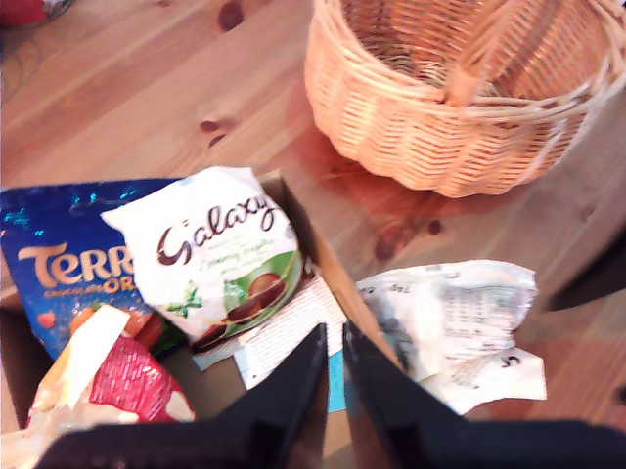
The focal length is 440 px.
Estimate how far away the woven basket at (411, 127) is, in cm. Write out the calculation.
Physical size ≈ 19.9 cm
Edges: (309, 99), (606, 99)
Size in pixels = 606 - 309 = 297 px
Depth = focal length × physical size / size in pixels = 440 × 19.9 / 297 = 29.5 cm
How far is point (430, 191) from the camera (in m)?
0.38
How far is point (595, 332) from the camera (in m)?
0.33
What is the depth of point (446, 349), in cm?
27.1
